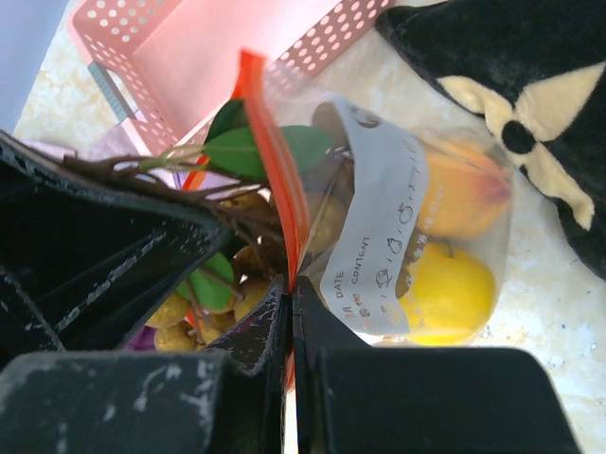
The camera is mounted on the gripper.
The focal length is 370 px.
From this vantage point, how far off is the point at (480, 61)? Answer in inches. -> It's 10.5 inches away.
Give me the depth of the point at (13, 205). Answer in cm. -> Looks like 9.1 centimeters.
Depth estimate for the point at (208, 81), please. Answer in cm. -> Its depth is about 42.9 centimeters.
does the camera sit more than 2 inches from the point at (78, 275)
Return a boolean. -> true
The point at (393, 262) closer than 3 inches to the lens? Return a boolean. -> false
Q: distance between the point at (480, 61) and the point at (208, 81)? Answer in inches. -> Estimated: 11.5 inches.
